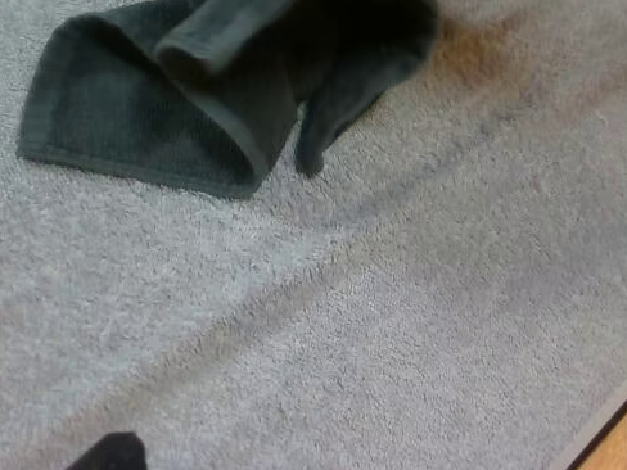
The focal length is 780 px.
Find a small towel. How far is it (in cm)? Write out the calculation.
Location: (181, 90)
Edges: (81, 14), (407, 77)
Apparent size = sqrt((407 - 81)**2 + (77 - 14)**2) = 332 px
Physical size ~ 16.6 cm
Depth = focal length * physical size / apparent size = 780 * 16.6 / 332 = 39.0 cm
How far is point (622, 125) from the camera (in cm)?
45.6
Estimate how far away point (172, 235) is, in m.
0.35
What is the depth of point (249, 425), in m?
0.32
